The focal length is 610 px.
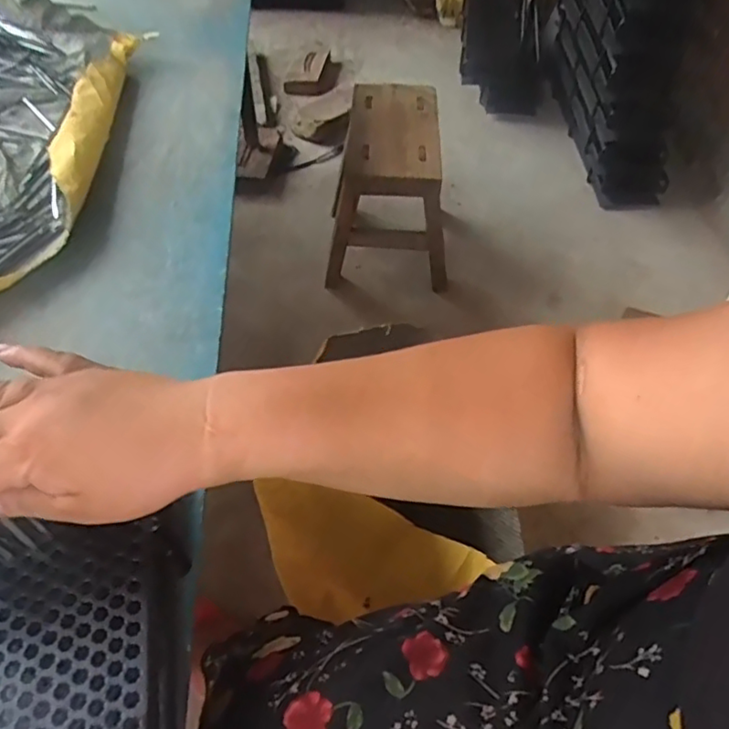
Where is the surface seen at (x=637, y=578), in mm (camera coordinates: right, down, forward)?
(164, 129, 369)

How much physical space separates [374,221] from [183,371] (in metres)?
0.92

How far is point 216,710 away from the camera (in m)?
0.41

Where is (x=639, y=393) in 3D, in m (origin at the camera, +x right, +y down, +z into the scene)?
(0.130, 0.014, 0.290)

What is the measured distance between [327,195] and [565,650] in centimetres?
117.2

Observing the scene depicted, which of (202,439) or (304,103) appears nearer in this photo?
(202,439)

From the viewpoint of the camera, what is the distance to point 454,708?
0.36m

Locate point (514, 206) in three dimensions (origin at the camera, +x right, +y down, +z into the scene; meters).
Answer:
(0.344, -0.362, 1.405)

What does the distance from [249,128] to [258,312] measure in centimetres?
55.0

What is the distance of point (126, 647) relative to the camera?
13.02 inches

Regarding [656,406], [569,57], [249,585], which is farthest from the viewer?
[569,57]

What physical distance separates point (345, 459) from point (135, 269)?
1.359 feet

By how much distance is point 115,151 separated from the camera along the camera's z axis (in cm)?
75.0

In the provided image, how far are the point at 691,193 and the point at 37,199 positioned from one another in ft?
4.22

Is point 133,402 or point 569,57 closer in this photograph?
point 133,402

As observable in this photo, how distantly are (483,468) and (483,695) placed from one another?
0.463 feet

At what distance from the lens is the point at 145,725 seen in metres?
0.31

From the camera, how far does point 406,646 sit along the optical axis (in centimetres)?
38.8

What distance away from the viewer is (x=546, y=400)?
0.32 metres

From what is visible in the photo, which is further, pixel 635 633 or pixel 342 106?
pixel 342 106

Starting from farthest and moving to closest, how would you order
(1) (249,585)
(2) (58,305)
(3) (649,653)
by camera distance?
(1) (249,585), (2) (58,305), (3) (649,653)

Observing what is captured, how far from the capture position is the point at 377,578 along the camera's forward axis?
68.4 cm

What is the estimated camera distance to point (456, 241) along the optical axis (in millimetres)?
1371
